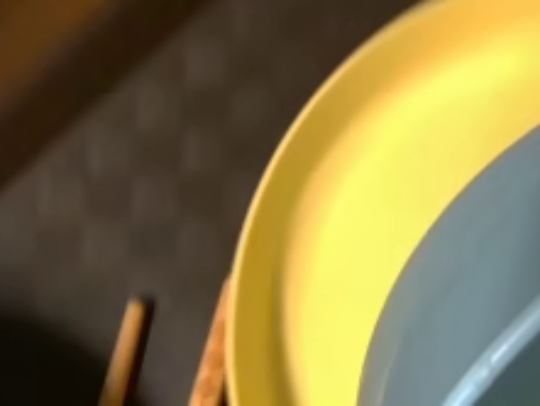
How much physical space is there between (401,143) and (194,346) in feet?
0.242

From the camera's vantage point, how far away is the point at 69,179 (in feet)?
0.713

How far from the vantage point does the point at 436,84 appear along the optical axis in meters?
0.199

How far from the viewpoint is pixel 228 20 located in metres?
0.223

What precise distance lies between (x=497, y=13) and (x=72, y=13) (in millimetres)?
117

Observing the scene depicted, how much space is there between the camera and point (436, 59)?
0.648ft

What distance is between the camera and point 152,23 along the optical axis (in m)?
0.225

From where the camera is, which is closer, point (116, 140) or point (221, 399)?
point (221, 399)

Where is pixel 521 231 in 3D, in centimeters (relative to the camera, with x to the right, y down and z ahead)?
(2.9, 0.3, 8.8)

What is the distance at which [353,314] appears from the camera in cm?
19.7

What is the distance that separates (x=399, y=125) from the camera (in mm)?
200

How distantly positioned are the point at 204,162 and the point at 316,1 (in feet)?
0.181

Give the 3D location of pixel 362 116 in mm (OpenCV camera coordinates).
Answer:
(24, -22, 198)

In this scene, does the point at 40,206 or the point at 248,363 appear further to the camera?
the point at 40,206

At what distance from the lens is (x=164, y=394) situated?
20.2cm

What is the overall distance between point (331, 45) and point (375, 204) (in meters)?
0.048

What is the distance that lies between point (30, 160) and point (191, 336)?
65mm

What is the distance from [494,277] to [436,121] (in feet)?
0.397

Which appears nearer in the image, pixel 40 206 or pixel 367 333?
pixel 367 333

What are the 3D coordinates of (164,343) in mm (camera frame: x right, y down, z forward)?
(-26, 36, 205)

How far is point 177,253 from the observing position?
0.689 feet
